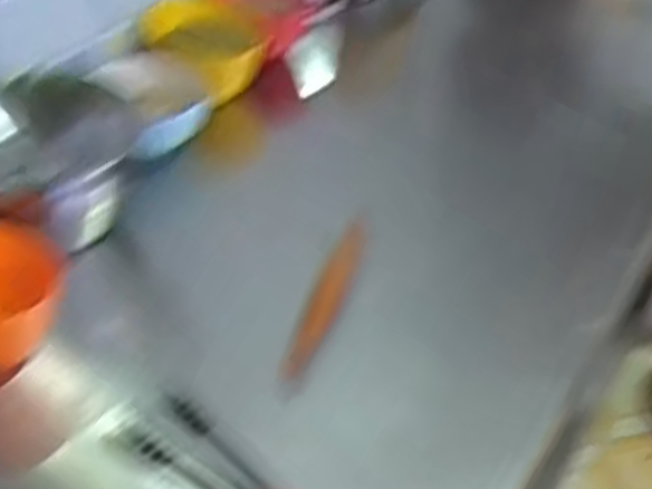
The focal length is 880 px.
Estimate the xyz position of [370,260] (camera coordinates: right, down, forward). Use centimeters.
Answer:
(5.6, 2.1, 111.3)

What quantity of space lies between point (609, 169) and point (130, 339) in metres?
1.085

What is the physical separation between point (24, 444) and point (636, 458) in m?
1.350

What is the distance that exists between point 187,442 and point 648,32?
1.343 metres

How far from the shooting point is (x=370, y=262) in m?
1.110

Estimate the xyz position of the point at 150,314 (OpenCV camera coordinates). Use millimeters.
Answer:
(-239, 95, 1191)

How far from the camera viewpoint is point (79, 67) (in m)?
1.219

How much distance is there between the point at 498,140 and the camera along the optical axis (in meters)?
1.773

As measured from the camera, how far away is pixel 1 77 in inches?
45.06

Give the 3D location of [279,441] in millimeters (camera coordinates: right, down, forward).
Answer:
(-45, 194, 853)

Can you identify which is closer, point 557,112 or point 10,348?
point 10,348

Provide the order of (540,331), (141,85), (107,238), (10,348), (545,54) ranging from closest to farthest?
(10,348), (540,331), (107,238), (141,85), (545,54)

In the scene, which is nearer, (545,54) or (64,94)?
(64,94)

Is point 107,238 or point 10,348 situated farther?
point 107,238

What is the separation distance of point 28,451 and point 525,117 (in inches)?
48.04

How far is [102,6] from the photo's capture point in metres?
1.270

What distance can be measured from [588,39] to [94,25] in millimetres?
965

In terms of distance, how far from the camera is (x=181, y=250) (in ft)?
3.920

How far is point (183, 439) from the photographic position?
2.635 feet

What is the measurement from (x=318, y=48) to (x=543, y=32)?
0.476 meters

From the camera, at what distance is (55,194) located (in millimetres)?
979

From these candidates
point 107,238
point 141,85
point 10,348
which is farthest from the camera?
point 141,85

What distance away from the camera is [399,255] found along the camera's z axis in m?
1.153
